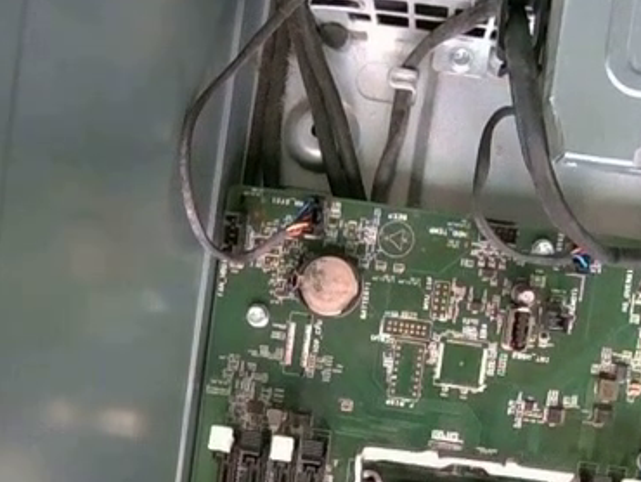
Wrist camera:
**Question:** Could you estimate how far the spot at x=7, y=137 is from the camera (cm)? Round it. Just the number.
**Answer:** 13

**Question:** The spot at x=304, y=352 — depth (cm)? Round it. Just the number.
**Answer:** 24

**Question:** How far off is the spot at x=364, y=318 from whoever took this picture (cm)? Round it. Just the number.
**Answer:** 24

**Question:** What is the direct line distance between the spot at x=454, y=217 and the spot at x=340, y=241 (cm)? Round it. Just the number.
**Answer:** 4

